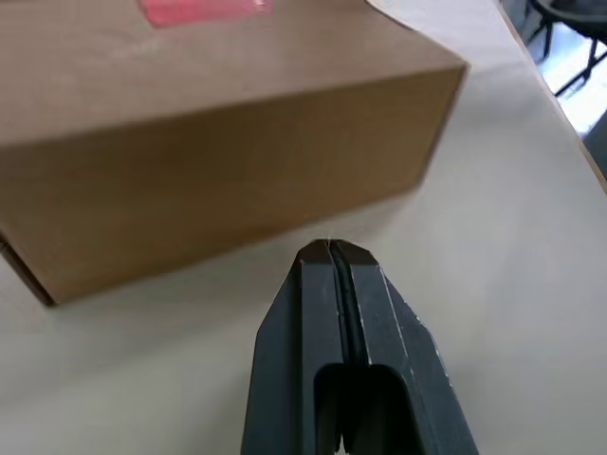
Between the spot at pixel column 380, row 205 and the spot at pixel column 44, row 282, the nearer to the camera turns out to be the spot at pixel column 44, row 282.
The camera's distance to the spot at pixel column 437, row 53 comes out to 127 millimeters.
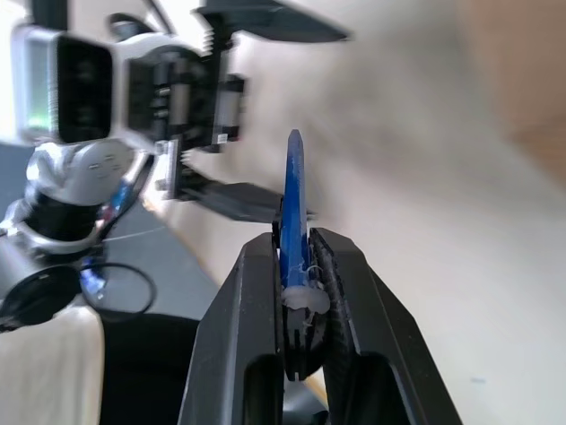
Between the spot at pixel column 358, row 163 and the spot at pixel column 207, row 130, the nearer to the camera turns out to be the spot at pixel column 358, row 163.
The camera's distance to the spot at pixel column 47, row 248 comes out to 278 millimeters.
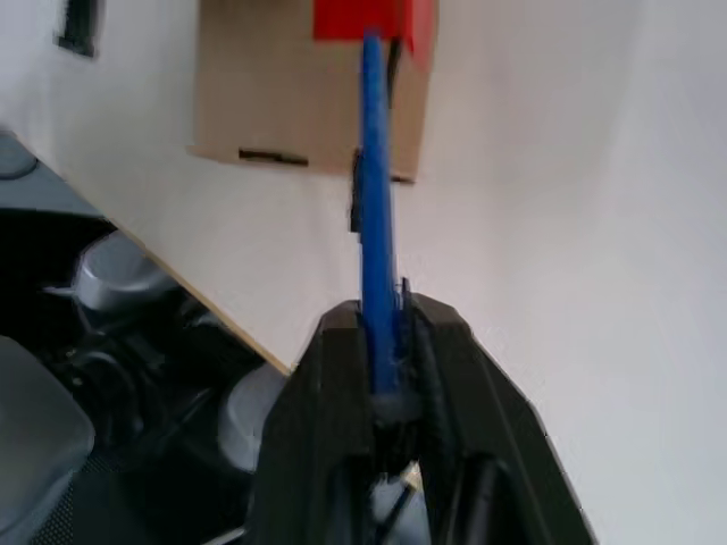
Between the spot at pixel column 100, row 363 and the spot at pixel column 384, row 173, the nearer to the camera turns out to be the spot at pixel column 384, row 173.
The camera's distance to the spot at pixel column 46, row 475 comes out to 244 millimeters.
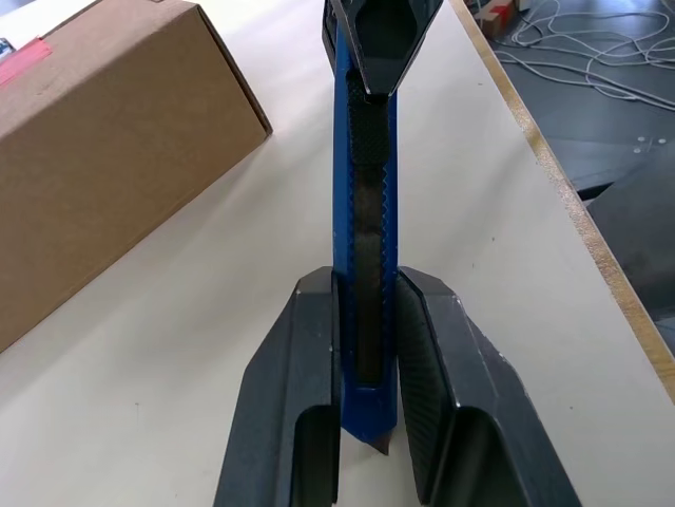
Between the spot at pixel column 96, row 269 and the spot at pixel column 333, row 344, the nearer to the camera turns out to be the spot at pixel column 333, row 344.
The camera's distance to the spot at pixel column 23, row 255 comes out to 148 millimeters.
